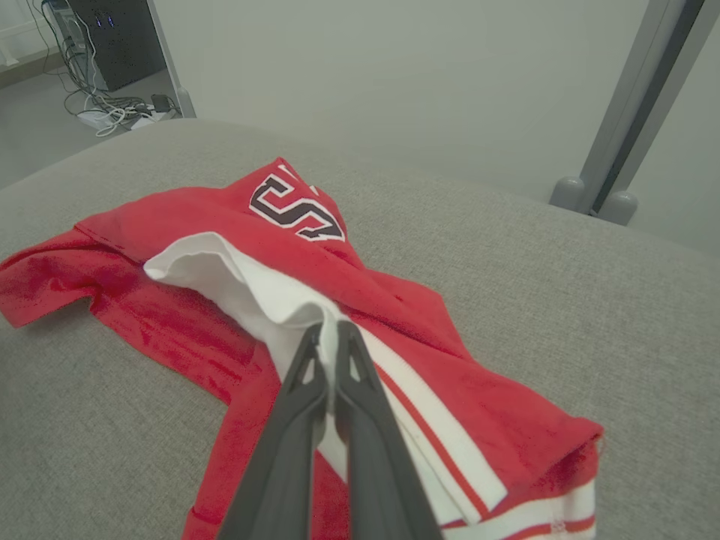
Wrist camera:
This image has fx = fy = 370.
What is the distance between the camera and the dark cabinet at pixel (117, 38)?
I'd estimate 70.8 inches.
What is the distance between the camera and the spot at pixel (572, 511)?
I'd estimate 4.9 inches.
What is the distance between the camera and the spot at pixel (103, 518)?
I'd estimate 5.7 inches.
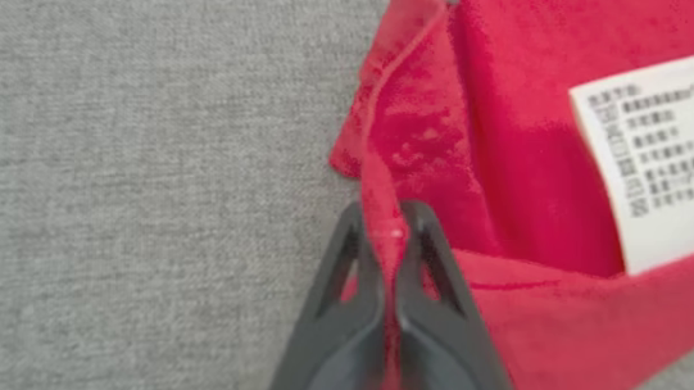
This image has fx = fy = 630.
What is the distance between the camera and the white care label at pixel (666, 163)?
I'd estimate 4.0 inches.
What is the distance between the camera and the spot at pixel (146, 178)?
I'd estimate 5.0 inches.
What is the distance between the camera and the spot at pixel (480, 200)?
I'd estimate 4.5 inches.
